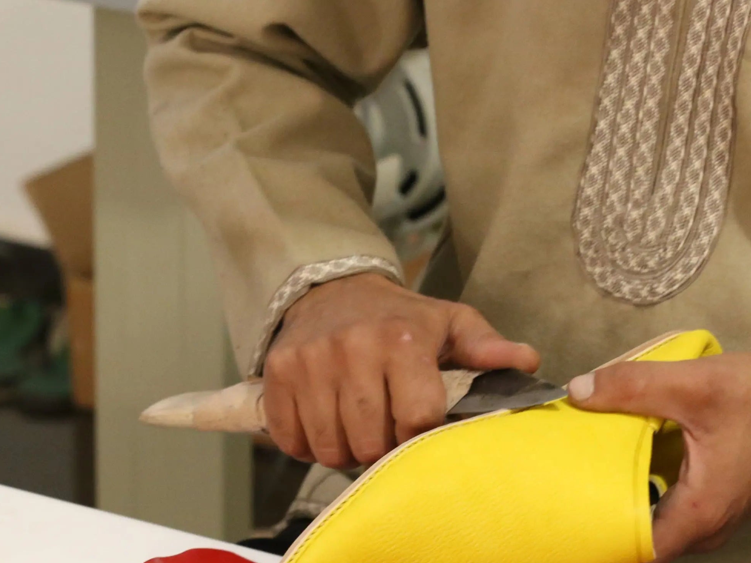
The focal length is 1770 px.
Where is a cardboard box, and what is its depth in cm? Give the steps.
Location: (73, 259)
Opposite edges: (64, 164), (88, 406)
Size in the image = √((88 − 64)² + (406 − 164)²) = 243 px
True size ≈ 30.9 cm
Depth = focal length × true size / size in the image = 1770 × 30.9 / 243 = 225.1 cm
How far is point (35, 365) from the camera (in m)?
2.55
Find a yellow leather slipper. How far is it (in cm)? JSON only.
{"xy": [488, 514], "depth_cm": 77.1}
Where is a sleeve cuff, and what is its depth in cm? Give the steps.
Location: (305, 285)
Opposite edges: (248, 363), (376, 255)
Size in the image = √((376 − 248)² + (363 − 255)²) = 167 px
True size ≈ 9.0 cm
Depth = focal length × true size / size in the image = 1770 × 9.0 / 167 = 95.4 cm
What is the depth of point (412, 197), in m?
1.18
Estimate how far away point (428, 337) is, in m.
0.86
